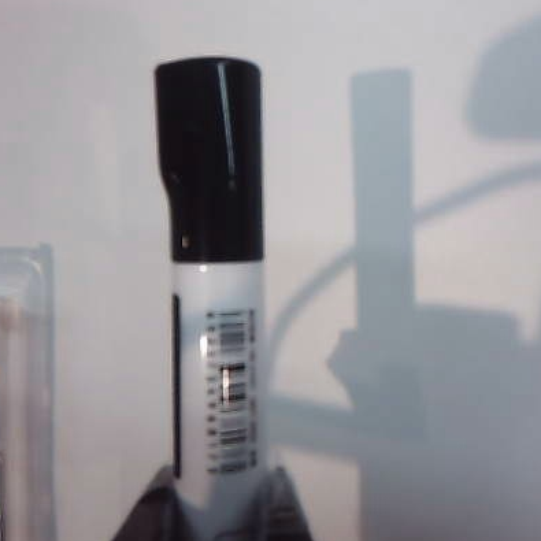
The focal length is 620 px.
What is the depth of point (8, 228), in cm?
21.6
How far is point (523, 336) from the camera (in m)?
0.149
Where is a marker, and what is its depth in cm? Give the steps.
Pixel: (210, 93)
Edge pixels: (173, 308), (262, 306)
Size in pixels = √((262 - 173)² + (308 - 306)²) = 89 px
Actual size ≈ 1.3 cm
Depth = focal length · actual size / size in pixels = 620 · 1.3 / 89 = 9.1 cm
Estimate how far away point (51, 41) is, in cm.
20.9
